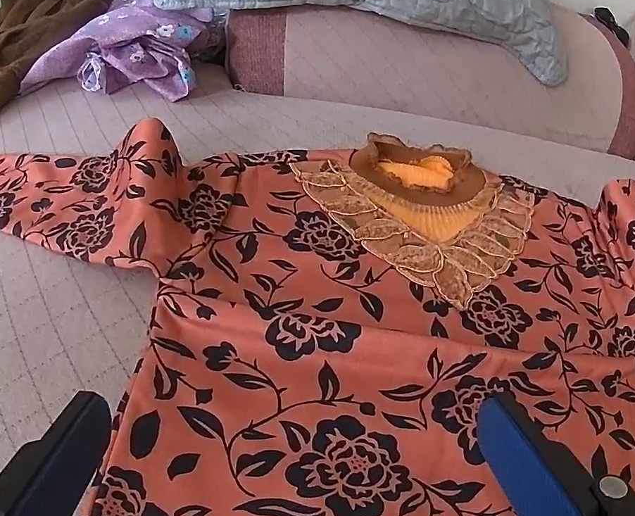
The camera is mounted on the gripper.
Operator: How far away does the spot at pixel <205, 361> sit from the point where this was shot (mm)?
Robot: 292
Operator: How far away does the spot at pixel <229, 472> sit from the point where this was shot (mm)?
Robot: 235
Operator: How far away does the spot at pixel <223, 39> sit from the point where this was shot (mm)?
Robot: 664
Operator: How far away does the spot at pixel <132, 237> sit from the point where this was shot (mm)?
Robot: 333
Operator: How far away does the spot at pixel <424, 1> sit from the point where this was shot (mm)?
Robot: 527
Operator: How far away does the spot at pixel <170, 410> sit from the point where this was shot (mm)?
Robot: 258
